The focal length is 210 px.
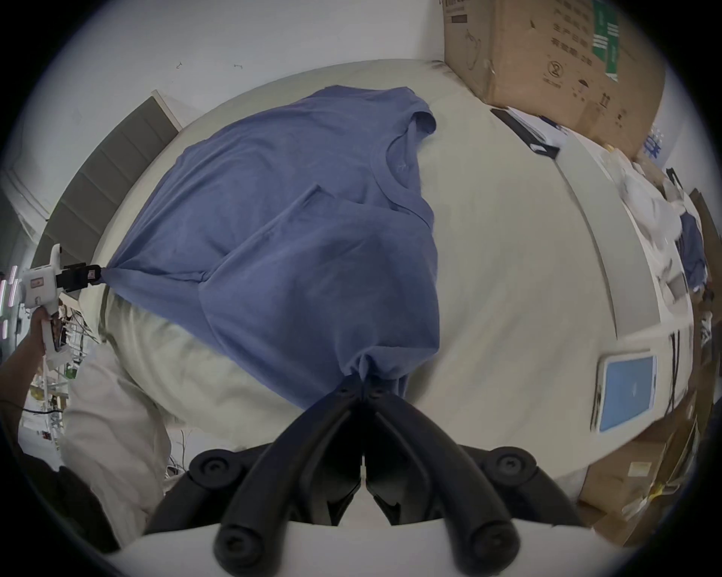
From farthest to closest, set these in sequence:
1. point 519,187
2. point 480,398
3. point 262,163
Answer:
point 262,163, point 519,187, point 480,398

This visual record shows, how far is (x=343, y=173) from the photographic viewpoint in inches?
8.18

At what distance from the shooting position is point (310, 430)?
62mm

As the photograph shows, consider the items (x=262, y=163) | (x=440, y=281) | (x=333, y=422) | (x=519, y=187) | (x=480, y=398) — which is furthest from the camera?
(x=262, y=163)

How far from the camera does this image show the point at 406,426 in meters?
0.063

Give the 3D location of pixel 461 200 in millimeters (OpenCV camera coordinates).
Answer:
(99, -87, 184)

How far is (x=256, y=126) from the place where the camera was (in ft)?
0.876

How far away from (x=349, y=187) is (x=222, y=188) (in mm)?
176

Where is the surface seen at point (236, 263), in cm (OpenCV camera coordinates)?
(-11.5, -2.4, 17.6)

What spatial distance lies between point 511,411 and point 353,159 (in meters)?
0.284

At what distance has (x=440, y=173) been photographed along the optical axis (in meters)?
0.201

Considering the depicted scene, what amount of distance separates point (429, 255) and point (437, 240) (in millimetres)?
21

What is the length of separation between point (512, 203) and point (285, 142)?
11.52 inches

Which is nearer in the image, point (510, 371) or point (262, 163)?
point (510, 371)

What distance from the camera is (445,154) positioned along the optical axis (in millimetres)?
213

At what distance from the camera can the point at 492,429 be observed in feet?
0.368

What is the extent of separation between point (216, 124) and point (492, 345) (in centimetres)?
85.3

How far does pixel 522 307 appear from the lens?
0.140 metres

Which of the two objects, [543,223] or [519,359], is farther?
[543,223]

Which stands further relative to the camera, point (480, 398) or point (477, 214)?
point (477, 214)

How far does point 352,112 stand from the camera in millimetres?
251

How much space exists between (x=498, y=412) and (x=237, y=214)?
0.304 metres

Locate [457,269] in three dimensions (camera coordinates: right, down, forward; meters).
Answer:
(0.077, -0.016, 0.160)
